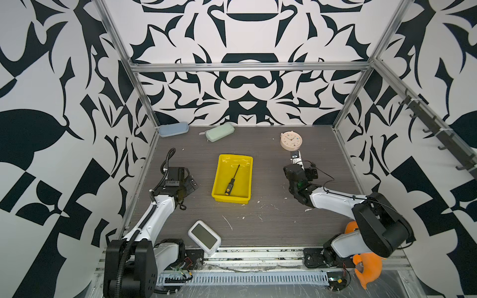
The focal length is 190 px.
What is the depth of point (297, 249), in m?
0.784
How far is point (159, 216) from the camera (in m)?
0.511
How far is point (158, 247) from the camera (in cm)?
59.4
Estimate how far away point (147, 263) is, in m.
0.413
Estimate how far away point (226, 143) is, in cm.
117.0
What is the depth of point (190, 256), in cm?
75.5
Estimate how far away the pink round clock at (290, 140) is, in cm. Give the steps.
Endpoints: (279, 140), (302, 140)
Real size ≈ 13.9 cm
Size in the image = 302 − 279 = 23 px
Distance from the camera = focal length × real size ÷ size in the image = 190 × 13.9 ÷ 23 = 114.8 cm
